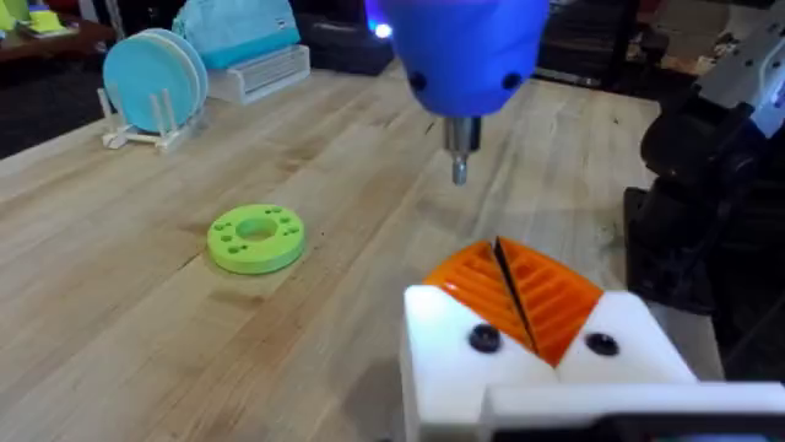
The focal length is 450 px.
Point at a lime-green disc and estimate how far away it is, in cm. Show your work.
Location: (256, 237)
Opposite edges: (209, 240), (304, 240)
Span in the image = 304 - 209 = 95 px
Physical span: about 8.7 cm
Distance = focal length * physical span / span in the image = 450 * 8.7 / 95 = 41.2 cm
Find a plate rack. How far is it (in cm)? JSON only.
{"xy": [164, 141], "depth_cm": 56.6}
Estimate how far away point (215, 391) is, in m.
0.310
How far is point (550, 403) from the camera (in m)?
0.084
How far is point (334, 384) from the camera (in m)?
0.321
